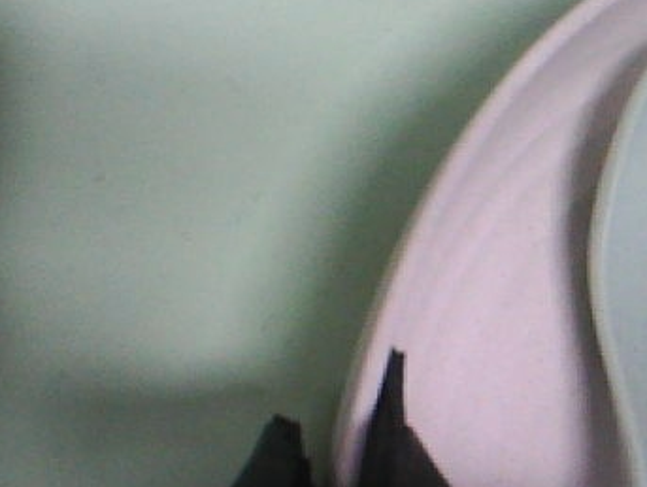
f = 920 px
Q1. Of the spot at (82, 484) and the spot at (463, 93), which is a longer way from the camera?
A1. The spot at (463, 93)

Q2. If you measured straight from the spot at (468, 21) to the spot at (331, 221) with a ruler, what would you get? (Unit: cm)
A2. 4.8 cm

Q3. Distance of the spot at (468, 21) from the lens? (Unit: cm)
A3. 16.7 cm

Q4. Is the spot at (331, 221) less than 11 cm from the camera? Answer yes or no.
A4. No

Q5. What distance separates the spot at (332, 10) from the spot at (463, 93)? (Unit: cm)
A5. 2.8 cm

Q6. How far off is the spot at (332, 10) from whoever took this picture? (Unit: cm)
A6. 15.4 cm

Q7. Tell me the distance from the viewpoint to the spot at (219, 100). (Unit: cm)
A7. 14.1 cm

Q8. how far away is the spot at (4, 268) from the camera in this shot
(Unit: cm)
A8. 12.2 cm

